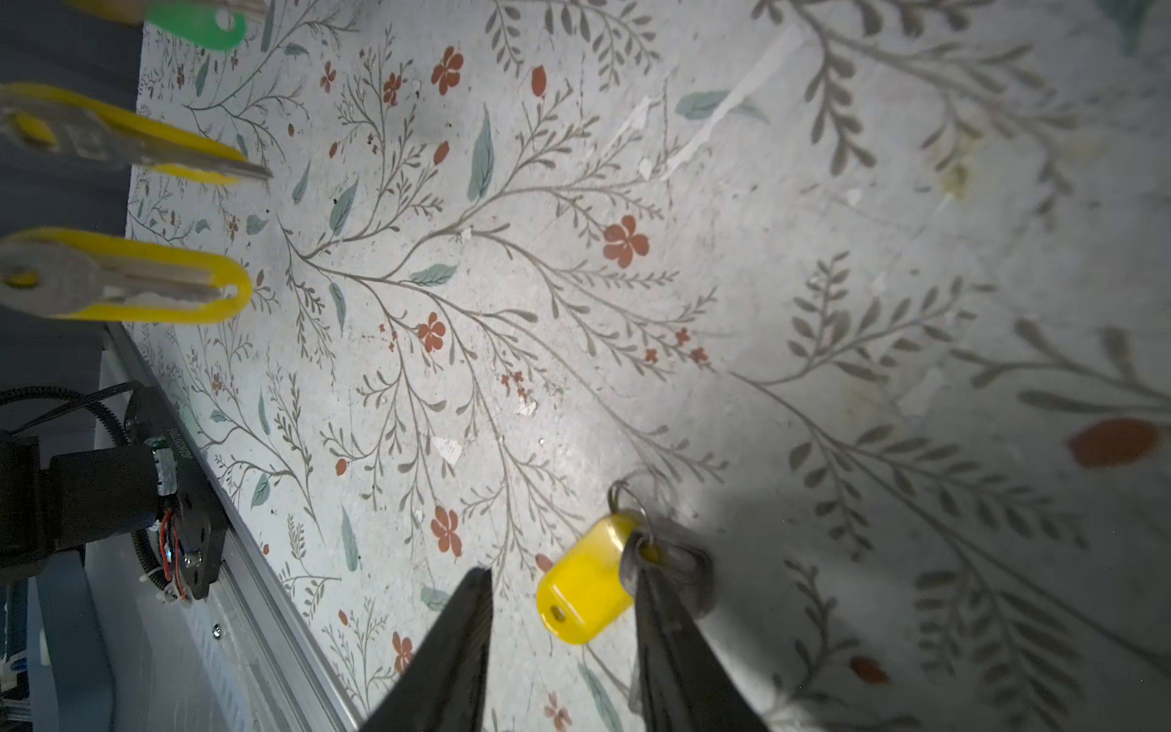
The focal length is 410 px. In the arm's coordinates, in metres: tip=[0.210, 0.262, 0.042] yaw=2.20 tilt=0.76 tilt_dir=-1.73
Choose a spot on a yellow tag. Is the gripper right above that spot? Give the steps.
Yellow tag: at (583, 598)
Going straight down, the gripper lands at: (613, 548)
Error right in the image ≈ -0.010 m
Error up in the image ≈ -0.016 m
Image right, in the arm's axes = (cos(yaw), sin(yaw)) = (cos(2.20), sin(2.20)) = (-0.589, 0.808)
Image up, in the arm's axes = (-sin(yaw), cos(yaw)) = (-0.808, -0.589)
Move = error right × image right + error up × image up = -0.010 × (-0.589, 0.808) + (-0.016) × (-0.808, -0.589) = (0.019, 0.001) m
New position = tip + move = (0.210, 0.262) + (0.019, 0.001) = (0.229, 0.263) m
Distance to move = √(0.019² + 0.001²) = 0.019 m
Lined up (within 0.02 m)? 0.019 < 0.02, so yes
